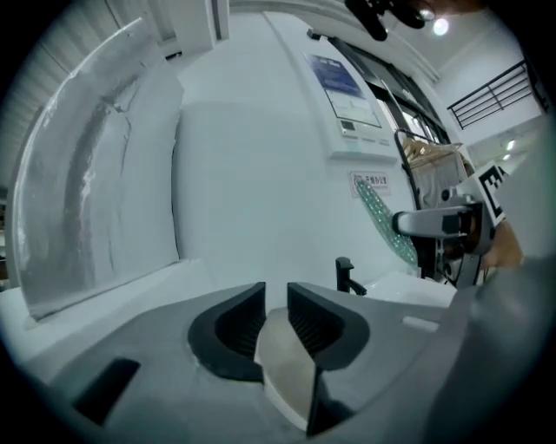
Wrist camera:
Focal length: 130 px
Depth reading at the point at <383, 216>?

117 mm

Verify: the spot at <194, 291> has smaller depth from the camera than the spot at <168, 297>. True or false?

False

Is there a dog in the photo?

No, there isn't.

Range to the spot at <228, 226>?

400 mm

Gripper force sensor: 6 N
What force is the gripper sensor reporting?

The gripper force sensor reports 6 N.

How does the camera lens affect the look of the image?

The wide fisheye lens bends straight lines and leaves the corners dark.

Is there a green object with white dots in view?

Yes, there is.

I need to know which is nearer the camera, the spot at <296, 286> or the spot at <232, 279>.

The spot at <296, 286>

